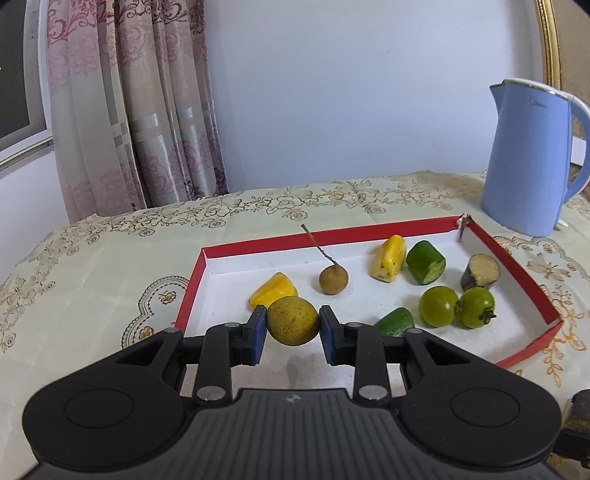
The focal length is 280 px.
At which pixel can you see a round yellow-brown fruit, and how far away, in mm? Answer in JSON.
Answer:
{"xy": [292, 321], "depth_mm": 134}

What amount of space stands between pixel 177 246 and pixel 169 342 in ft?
0.97

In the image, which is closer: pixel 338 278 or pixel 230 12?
pixel 338 278

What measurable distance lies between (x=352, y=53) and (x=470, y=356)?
1025mm

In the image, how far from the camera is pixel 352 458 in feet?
0.13

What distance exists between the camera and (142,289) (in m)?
0.28

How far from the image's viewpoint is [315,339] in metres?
0.21

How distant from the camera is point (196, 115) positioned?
2.910ft

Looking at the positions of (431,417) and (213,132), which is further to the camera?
(213,132)

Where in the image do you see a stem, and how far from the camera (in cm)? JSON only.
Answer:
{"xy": [317, 246], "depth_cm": 28.8}

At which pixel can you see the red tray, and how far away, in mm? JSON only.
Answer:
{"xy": [521, 282], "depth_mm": 198}

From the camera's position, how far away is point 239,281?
282mm

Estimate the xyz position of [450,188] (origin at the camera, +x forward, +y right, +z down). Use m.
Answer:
(0.450, 0.296, -0.106)

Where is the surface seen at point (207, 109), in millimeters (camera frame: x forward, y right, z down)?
(1019, -358, -567)

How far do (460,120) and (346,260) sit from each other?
0.89 m

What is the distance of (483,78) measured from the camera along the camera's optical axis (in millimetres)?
666

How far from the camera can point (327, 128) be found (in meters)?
0.98

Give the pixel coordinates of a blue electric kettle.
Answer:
(531, 159)

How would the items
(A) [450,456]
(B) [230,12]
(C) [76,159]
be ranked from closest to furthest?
(A) [450,456] → (C) [76,159] → (B) [230,12]

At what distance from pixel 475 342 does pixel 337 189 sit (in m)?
0.34

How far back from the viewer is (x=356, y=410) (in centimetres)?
5.2
